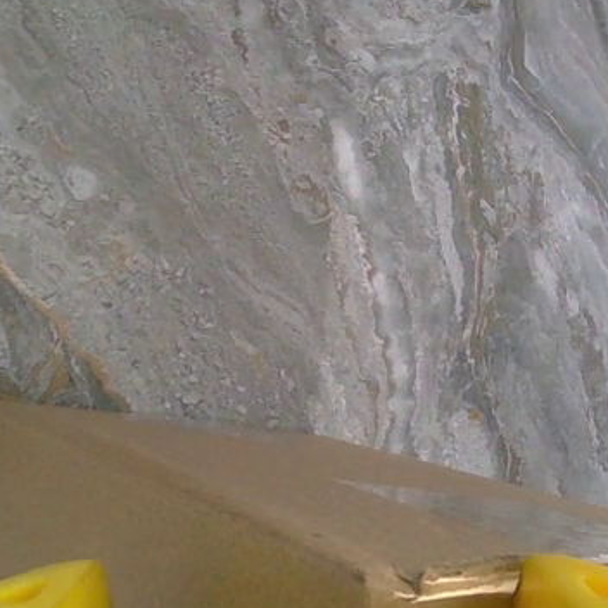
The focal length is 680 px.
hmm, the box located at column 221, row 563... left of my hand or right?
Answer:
left
